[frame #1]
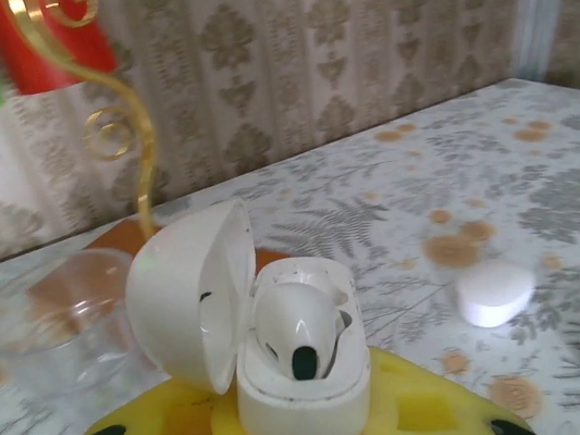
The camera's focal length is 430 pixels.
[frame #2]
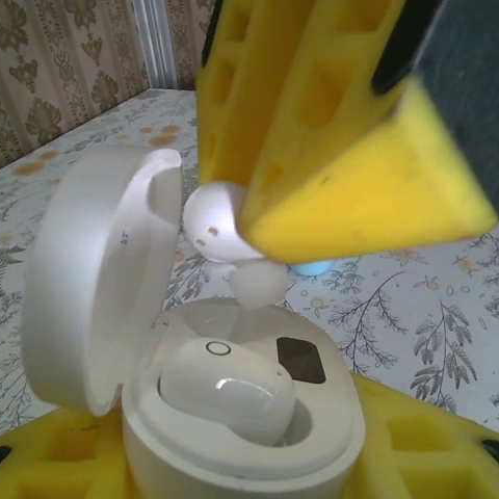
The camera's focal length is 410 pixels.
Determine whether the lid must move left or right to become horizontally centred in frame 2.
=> right
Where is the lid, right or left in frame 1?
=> left
